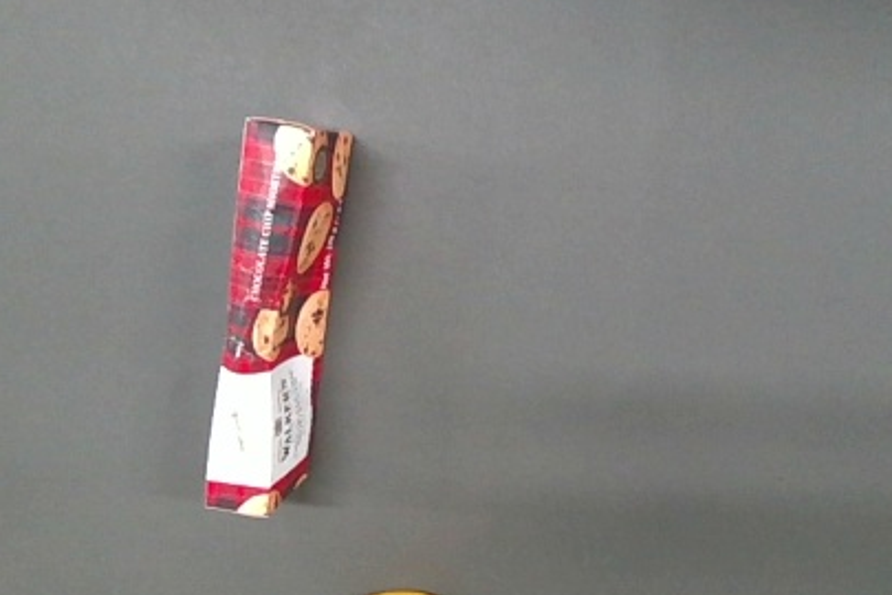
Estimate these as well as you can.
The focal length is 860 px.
Suppose the image were accidentally flipped top-to-bottom. On which side of centre would the box at 294,175 then be, right or left?

left

Pulling the box at 294,175 to centre it in the picture: is the trailing edge its right or left side?

left

